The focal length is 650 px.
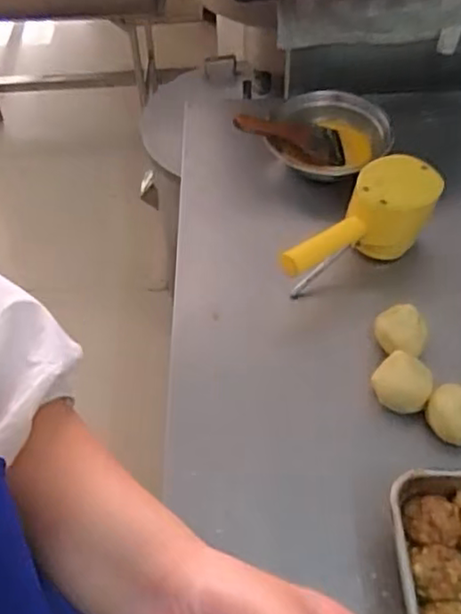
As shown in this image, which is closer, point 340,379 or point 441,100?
point 340,379

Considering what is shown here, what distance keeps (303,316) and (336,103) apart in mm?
330

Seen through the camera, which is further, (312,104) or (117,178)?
(117,178)

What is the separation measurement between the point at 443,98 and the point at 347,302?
1.350ft

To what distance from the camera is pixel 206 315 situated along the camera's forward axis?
0.765m

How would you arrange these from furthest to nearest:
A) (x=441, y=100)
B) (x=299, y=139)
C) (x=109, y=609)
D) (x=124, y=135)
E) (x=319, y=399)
(x=124, y=135) → (x=441, y=100) → (x=299, y=139) → (x=319, y=399) → (x=109, y=609)

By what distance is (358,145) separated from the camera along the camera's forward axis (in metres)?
0.869

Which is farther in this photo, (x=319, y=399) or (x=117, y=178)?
(x=117, y=178)

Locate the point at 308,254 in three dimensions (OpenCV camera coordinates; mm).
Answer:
(80, -58, 682)

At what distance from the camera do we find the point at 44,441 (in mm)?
352

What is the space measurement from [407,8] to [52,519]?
2.644 feet

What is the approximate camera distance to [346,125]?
2.933ft

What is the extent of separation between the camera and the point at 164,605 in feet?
0.988

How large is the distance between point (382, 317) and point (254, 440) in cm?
18.9

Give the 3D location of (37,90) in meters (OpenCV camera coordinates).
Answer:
(-0.650, -0.734, 2.094)

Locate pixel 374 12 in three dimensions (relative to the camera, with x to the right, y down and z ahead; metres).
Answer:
(0.194, -0.401, 0.863)

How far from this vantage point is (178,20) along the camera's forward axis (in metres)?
2.490

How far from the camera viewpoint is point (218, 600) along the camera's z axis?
0.946ft

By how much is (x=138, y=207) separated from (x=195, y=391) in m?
1.350

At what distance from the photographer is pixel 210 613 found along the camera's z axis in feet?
0.943

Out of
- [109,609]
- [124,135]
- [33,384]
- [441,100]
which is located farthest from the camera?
[124,135]

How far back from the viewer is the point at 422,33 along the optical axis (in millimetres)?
915

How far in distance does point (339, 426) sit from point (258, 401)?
90mm
